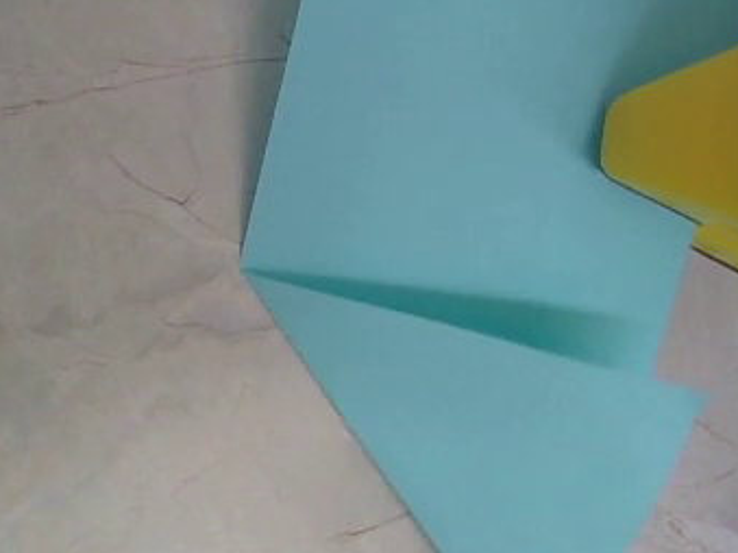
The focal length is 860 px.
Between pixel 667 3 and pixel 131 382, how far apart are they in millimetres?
123

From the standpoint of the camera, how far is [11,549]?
0.14m

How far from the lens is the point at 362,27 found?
0.16 metres

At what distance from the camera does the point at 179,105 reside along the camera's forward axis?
15.5 centimetres

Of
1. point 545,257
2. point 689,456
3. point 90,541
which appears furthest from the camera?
point 689,456

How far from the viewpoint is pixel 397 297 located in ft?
0.57

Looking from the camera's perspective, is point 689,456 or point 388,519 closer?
point 388,519

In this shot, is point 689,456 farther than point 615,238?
Yes

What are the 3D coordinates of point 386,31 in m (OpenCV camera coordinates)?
(0.003, -0.046, 0.160)

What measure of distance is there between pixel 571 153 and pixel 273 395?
2.97 inches

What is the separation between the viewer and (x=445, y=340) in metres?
0.18

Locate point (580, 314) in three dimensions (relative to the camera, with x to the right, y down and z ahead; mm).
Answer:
(44, 8, 182)

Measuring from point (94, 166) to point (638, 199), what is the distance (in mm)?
107

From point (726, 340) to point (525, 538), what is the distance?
9.6cm

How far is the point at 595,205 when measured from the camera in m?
0.18

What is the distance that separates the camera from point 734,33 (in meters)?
0.17

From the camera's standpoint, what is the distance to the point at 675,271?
0.18 m

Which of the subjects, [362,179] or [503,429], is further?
[503,429]

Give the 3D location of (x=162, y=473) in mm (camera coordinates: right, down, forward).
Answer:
(-38, 37, 156)

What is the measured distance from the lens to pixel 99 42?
0.14 metres

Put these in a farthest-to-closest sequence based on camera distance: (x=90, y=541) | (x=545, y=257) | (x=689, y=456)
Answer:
(x=689, y=456) → (x=545, y=257) → (x=90, y=541)

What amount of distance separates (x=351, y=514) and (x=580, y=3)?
11.2 centimetres
